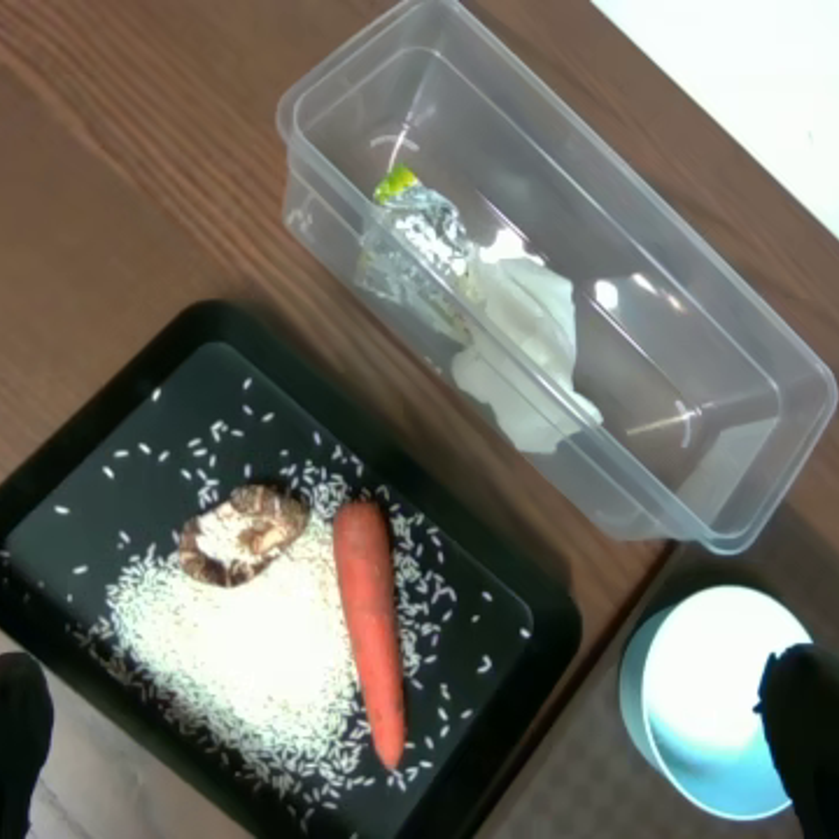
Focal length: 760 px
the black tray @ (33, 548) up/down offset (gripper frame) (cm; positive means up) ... -14.8
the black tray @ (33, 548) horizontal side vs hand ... left
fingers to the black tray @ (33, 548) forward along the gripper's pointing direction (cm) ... 23.4
